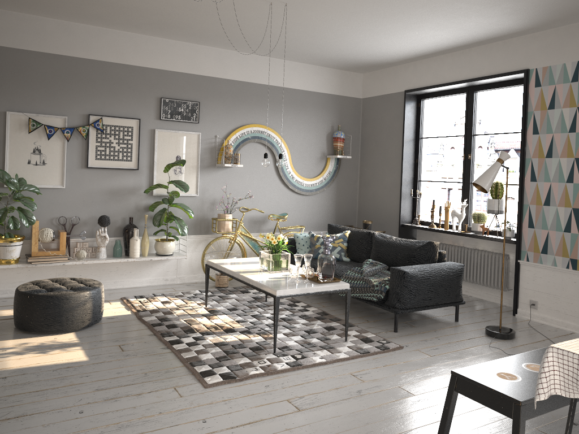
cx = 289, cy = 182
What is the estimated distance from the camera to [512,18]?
4821 millimetres

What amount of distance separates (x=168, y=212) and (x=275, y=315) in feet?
8.46

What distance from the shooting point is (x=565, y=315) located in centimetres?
489

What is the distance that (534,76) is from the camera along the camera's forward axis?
5244mm

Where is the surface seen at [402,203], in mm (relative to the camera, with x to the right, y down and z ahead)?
(1552, 286, 6848)

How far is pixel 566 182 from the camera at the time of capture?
4.93 m

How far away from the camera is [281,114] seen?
22.8ft

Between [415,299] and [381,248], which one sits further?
[381,248]

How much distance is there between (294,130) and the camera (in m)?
7.06

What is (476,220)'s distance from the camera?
590 cm

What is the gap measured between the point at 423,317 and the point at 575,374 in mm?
3366

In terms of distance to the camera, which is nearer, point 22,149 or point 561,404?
point 561,404

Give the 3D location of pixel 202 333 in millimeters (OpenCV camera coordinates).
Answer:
(-739, 1286, 4261)

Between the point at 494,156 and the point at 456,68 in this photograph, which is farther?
the point at 494,156

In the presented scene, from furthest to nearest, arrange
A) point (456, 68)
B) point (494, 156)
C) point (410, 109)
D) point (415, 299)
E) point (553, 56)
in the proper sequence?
1. point (494, 156)
2. point (410, 109)
3. point (456, 68)
4. point (553, 56)
5. point (415, 299)

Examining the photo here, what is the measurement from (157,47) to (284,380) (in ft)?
13.9

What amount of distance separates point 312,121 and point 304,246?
1966mm

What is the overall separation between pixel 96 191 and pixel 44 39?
5.68 ft

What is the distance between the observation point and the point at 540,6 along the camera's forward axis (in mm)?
4469

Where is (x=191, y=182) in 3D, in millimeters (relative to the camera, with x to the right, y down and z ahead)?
(-1225, -7, 6284)

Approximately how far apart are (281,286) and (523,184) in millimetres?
2980

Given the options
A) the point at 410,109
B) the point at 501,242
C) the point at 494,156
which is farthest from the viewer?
the point at 494,156

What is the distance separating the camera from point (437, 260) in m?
5.13
